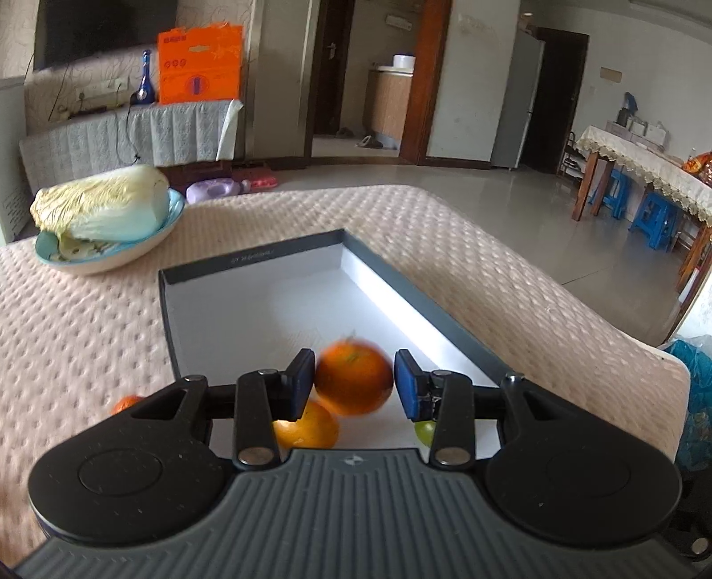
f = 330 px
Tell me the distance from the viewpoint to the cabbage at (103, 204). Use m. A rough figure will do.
0.27m
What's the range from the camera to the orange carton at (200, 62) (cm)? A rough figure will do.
118cm
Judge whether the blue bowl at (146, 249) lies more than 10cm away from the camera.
yep
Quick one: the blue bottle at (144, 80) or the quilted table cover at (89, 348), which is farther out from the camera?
the blue bottle
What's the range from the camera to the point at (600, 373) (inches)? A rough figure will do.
9in
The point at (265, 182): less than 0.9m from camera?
nope
